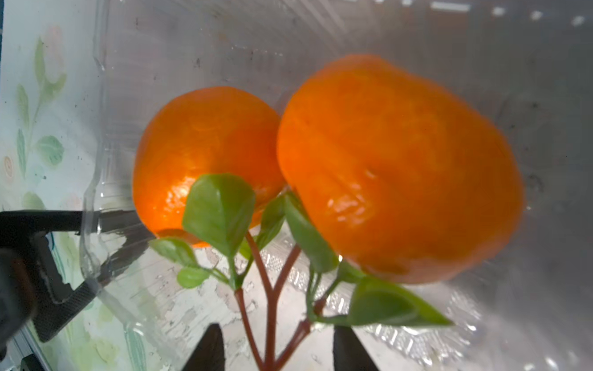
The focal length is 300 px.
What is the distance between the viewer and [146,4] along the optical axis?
0.553 ft

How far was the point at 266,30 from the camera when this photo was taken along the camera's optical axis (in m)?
0.135

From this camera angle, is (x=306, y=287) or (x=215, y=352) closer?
(x=215, y=352)

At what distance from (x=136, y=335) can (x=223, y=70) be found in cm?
19.3

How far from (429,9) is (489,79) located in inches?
1.20

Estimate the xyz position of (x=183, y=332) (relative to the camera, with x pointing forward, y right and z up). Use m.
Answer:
(0.193, -0.074, -0.087)

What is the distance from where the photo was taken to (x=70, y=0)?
0.208 meters

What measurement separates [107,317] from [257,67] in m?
0.229

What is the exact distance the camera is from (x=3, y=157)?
1.010ft

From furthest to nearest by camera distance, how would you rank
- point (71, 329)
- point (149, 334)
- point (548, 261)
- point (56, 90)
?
point (71, 329)
point (56, 90)
point (149, 334)
point (548, 261)

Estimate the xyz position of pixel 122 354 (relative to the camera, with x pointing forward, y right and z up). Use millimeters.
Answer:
(236, -139, -124)

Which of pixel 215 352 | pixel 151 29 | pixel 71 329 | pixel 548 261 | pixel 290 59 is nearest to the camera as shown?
pixel 215 352

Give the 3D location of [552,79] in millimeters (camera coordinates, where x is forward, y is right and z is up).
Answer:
(96, 77, 31)

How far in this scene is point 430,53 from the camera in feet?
0.357

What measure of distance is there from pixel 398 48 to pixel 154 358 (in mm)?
237

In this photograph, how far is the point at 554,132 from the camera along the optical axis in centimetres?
9.8

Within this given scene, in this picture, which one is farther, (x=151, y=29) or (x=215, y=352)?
(x=151, y=29)

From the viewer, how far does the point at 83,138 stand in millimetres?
223

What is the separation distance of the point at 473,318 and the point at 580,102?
0.073 meters

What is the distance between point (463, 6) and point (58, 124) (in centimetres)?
29.5

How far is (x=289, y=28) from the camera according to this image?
0.130 metres

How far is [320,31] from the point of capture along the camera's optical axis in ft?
0.407

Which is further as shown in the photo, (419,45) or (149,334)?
(149,334)
